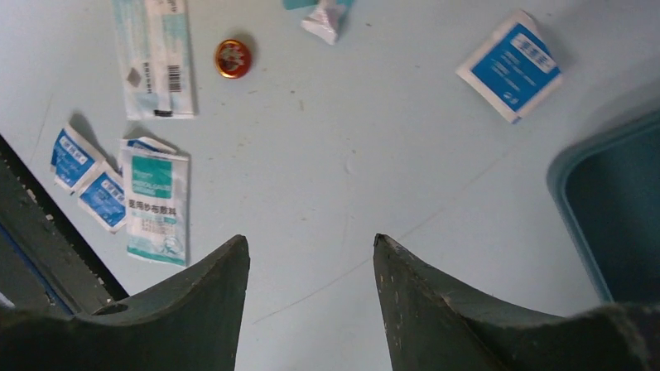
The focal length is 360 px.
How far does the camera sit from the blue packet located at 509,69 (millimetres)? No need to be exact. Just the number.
211
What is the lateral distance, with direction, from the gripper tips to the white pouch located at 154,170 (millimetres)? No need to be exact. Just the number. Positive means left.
127
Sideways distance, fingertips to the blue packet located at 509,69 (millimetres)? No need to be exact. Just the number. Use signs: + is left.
-118
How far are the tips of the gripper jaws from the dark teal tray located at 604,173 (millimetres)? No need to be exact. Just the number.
196
